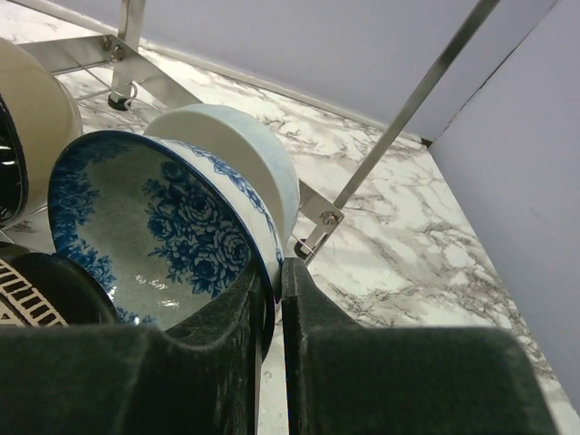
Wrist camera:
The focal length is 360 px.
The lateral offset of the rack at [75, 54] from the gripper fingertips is 0.183 metres left.
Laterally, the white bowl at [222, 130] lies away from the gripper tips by 0.031 metres left.
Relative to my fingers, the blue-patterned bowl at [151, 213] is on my left.
